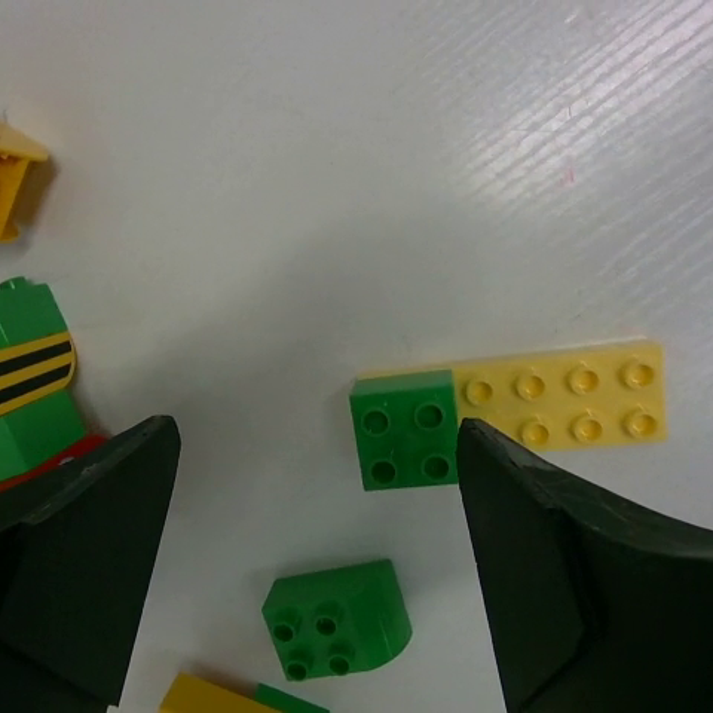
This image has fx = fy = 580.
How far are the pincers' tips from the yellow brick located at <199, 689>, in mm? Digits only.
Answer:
146
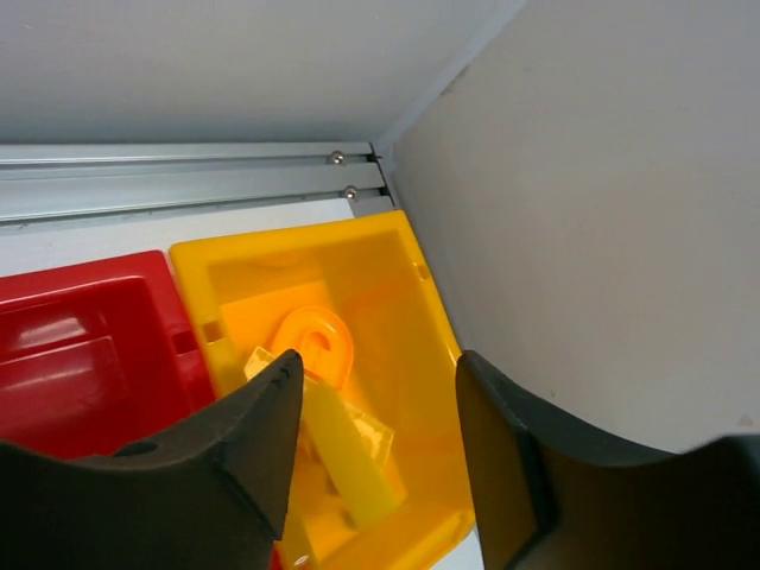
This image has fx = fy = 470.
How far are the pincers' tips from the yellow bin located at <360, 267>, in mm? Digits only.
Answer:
122
